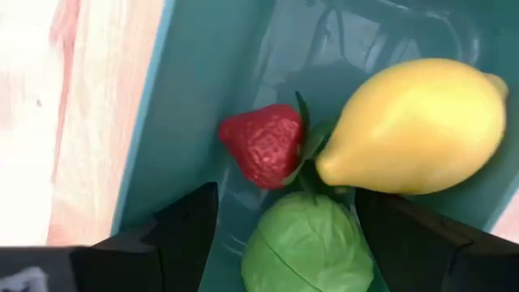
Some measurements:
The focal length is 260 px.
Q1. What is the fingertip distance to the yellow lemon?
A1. 5.6 centimetres

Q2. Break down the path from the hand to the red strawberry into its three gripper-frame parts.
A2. 0.9 centimetres left, 2.4 centimetres up, 1.0 centimetres back

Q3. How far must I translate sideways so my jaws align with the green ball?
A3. 0.4 centimetres right

